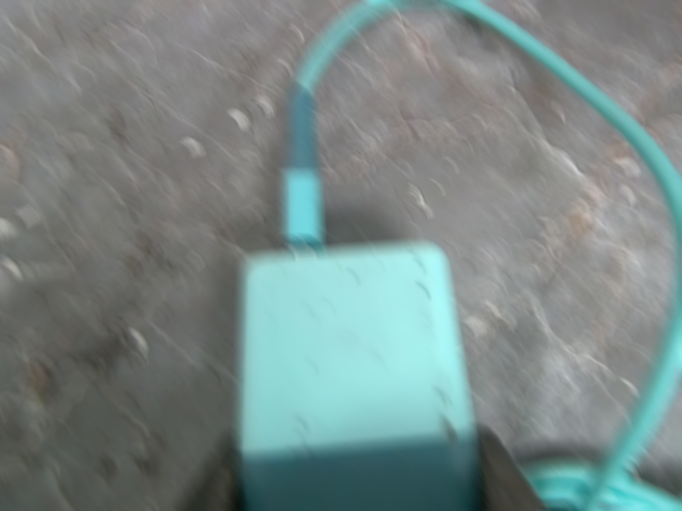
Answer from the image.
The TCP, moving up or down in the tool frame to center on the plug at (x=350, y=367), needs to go 0.027m up.
